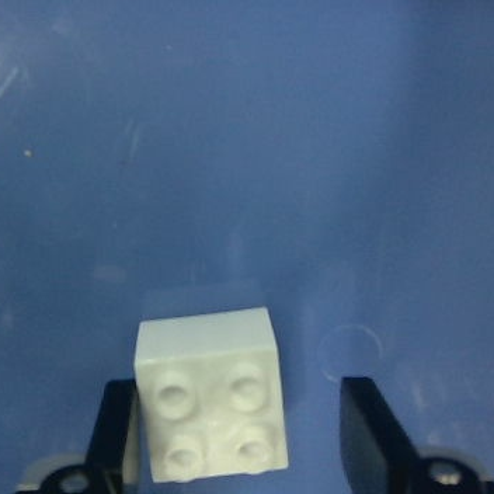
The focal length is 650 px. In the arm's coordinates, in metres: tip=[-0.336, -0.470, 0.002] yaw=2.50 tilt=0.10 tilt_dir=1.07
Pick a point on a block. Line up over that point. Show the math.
Block: at (207, 369)
Where the gripper would land: (238, 415)
Offset right in the picture ≈ -0.007 m
Offset up in the picture ≈ 0.018 m
Picture right, in the arm's axes = (cos(yaw), sin(yaw)) = (cos(2.50), sin(2.50)) = (-0.801, 0.598)
Picture up, in the arm's axes = (-sin(yaw), cos(yaw)) = (-0.598, -0.801)
Move = offset right · picture right + offset up · picture up = -0.007 · (-0.801, 0.598) + 0.018 · (-0.598, -0.801) = (-0.005, -0.019) m
New position = tip + move = (-0.336, -0.470) + (-0.005, -0.019) = (-0.341, -0.489) m
Length of the move = √((-0.005)² + (-0.019)²) = 0.01965 m
Lined up before moving (within 0.02 m)? 0.01965 < 0.02, so yes
